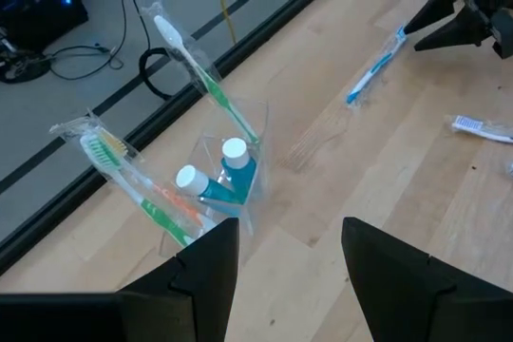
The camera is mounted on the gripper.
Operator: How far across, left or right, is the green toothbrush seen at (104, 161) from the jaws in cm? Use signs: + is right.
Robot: -10.9
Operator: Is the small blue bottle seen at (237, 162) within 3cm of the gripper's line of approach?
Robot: No.
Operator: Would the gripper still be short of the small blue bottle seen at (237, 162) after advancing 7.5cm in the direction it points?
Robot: Yes.
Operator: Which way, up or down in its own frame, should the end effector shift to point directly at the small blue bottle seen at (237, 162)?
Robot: down
